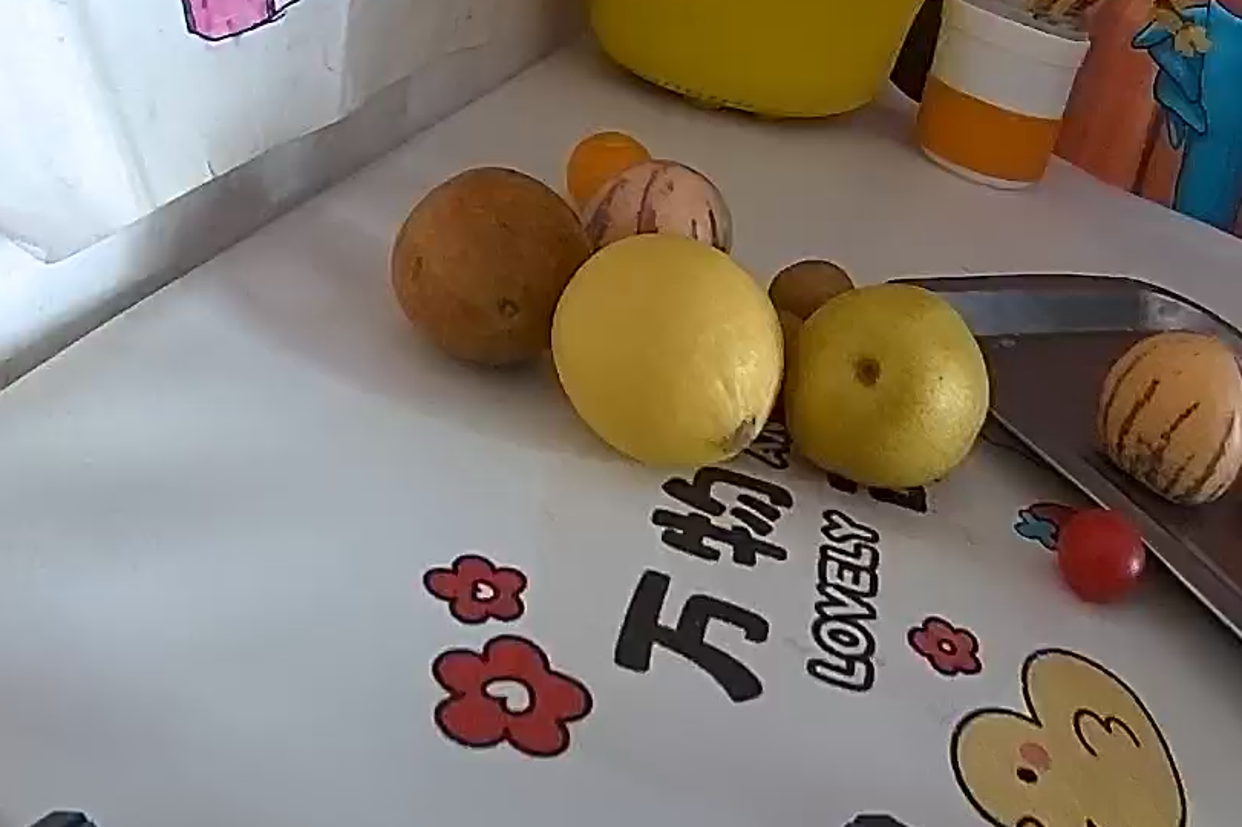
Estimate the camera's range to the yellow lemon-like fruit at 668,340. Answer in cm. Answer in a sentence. The camera sees the yellow lemon-like fruit at 668,340 at a depth of 26 centimetres.
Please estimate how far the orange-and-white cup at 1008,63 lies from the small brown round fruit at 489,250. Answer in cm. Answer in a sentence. The orange-and-white cup at 1008,63 and the small brown round fruit at 489,250 sit about 38 centimetres from each other.
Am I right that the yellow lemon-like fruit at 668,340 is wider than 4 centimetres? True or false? true
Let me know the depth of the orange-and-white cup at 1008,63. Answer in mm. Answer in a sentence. In this image, the depth of the orange-and-white cup at 1008,63 is roughly 495 millimetres.
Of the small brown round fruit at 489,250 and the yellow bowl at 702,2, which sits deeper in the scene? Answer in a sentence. Between the small brown round fruit at 489,250 and the yellow bowl at 702,2, the object deeper in the scene is the yellow bowl.
